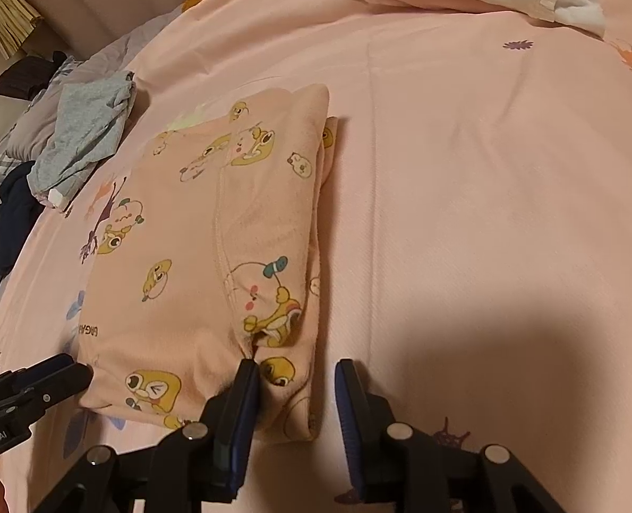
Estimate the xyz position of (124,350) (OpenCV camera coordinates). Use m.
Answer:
(-0.099, 0.047, 0.143)

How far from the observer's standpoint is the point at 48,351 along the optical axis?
23.6cm

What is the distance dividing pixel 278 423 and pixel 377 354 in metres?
0.045

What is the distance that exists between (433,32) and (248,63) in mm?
233

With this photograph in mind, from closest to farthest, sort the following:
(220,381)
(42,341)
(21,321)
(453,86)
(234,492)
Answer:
(234,492), (220,381), (453,86), (42,341), (21,321)

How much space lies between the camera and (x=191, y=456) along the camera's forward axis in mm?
63

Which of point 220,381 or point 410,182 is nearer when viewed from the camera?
point 220,381

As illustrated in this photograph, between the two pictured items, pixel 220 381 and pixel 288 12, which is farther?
pixel 288 12

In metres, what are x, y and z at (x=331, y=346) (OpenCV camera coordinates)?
(0.006, 0.036, 0.127)

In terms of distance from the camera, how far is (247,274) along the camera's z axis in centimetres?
13.1

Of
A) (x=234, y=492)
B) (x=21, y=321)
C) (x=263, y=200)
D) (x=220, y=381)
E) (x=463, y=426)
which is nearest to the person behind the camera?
(x=234, y=492)

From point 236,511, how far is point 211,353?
0.228ft

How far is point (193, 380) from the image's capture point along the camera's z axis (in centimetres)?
12.3

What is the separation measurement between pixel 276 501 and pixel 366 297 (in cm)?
9.1

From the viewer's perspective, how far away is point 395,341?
4.61 inches

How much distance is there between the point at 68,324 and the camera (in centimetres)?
23.9

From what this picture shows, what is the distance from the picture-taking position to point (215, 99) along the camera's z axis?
1.088 ft

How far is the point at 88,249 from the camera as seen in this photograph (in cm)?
29.4

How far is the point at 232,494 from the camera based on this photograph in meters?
0.060

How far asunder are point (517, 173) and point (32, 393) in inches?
11.37

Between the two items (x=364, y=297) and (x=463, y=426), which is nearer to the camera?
(x=463, y=426)

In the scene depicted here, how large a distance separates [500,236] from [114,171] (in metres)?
0.452

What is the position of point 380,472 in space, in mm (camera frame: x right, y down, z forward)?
(16, 50, 64)
